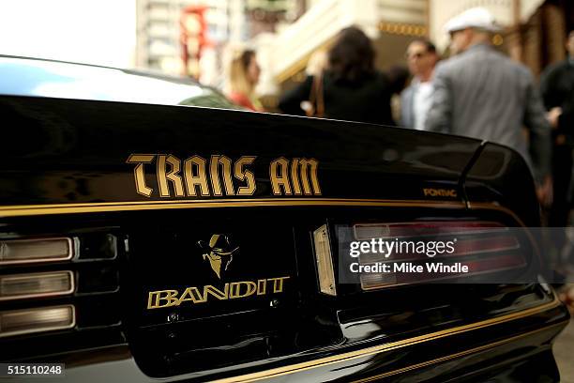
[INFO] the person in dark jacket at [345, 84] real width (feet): 1.5
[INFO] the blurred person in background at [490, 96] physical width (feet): 1.7
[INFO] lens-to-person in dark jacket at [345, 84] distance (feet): 11.5
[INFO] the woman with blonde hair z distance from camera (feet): 13.4
